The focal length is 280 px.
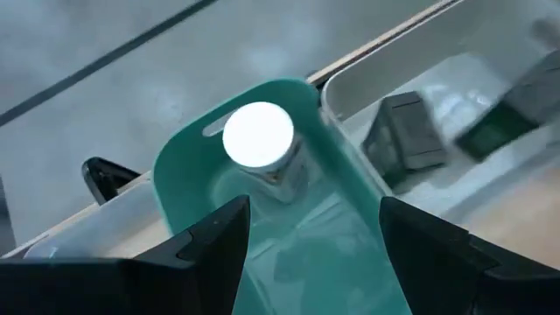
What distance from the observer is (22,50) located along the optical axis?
5.328 feet

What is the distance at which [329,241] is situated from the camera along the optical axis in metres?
0.255

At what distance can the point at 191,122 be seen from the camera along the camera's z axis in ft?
0.736

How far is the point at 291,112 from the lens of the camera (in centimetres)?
24.9

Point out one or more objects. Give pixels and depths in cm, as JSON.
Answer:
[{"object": "white-capped jar", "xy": [260, 144], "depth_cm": 17.8}, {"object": "white bin", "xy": [490, 52], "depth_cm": 27.2}]

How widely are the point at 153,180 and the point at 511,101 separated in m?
0.259

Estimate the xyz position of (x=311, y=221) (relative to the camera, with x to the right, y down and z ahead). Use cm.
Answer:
(2.6, 5.7, 26.3)

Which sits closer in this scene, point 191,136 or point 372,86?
point 191,136

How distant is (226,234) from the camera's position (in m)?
0.076

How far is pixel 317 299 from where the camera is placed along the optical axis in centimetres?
24.2

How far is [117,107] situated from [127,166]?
332mm

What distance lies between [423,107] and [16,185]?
69.82 inches

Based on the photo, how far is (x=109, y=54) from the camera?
4.940 ft

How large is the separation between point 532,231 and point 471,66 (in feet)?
0.547

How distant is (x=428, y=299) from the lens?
0.075 m

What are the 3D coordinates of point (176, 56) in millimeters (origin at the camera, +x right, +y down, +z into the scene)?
(-540, -529, 1431)

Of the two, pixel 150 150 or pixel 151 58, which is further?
pixel 151 58
